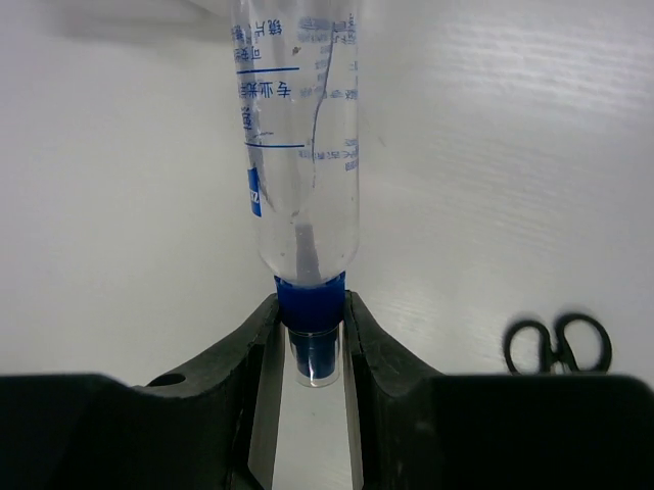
Operator: What's the camera depth reading for the spot at pixel (366, 340)?
A: 96 mm
B: 578 mm
C: 318 mm
D: 175 mm
Robot: A
Operator: Camera-to-spot at pixel (264, 457) range?
A: 47 mm
B: 96 mm
Robot: B
Operator: Compared to the spot at pixel (426, 288), how much farther from the lens is the spot at pixel (41, 289)?
A: 84 mm
B: 130 mm
Robot: A
